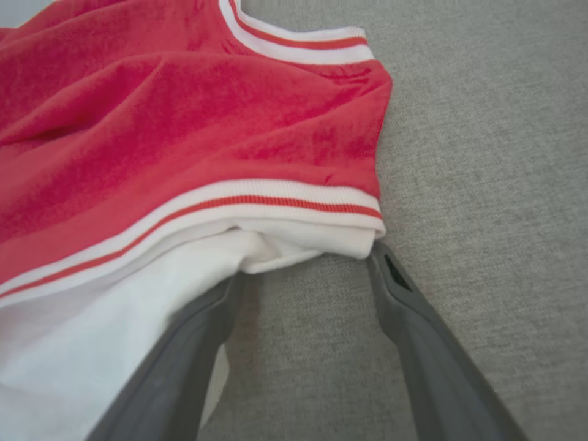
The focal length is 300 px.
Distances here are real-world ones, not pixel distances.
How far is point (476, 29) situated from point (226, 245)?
0.158 m

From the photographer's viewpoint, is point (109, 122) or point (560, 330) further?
point (109, 122)

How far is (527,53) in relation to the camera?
0.421 feet

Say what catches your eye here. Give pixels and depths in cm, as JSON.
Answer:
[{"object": "white sleeve", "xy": [79, 342], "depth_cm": 10.1}]

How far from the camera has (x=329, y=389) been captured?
3.60 inches

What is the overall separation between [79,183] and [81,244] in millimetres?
35

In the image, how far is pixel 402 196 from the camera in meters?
0.111

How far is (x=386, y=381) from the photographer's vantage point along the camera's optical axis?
88mm

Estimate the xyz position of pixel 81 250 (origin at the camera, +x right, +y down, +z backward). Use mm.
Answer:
(-80, 11, -117)

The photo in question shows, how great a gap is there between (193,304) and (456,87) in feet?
0.445

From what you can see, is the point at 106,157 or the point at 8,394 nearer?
the point at 8,394

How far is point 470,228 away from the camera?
99 mm

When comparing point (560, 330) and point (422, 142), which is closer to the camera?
point (560, 330)

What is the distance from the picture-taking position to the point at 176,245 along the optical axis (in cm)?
10.3

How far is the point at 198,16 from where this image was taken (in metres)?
0.184

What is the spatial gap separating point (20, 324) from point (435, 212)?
0.154 metres

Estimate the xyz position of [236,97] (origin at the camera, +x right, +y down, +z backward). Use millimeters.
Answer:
(-24, -53, -136)

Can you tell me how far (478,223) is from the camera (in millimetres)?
99
